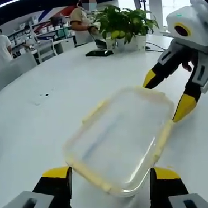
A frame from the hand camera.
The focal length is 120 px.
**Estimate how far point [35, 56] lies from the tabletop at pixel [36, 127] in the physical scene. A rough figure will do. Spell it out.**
three hundred eight centimetres

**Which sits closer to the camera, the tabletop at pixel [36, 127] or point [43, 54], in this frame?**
the tabletop at pixel [36, 127]

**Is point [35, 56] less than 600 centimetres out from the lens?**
yes

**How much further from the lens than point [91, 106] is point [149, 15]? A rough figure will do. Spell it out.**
three hundred thirty-nine centimetres

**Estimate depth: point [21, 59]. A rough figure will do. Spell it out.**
seventy-six centimetres

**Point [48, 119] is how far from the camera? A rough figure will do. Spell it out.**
twenty-nine centimetres

